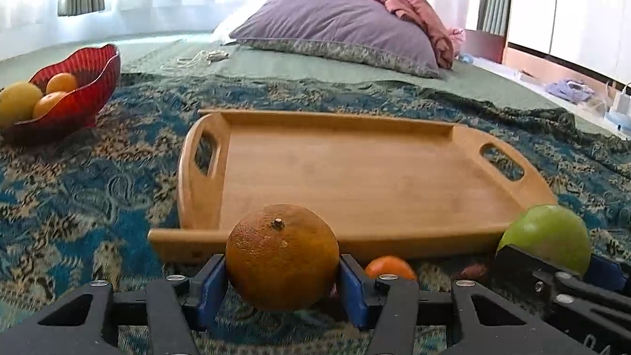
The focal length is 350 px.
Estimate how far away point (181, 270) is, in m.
0.214
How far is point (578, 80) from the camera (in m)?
1.023
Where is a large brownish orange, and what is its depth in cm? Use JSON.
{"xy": [282, 252], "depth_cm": 12.7}
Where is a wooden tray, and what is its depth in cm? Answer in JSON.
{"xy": [407, 188], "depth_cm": 31.9}
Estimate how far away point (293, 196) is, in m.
0.295
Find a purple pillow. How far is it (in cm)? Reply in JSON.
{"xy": [308, 20], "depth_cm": 102.2}
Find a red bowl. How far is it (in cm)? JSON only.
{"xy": [62, 120], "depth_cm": 36.4}
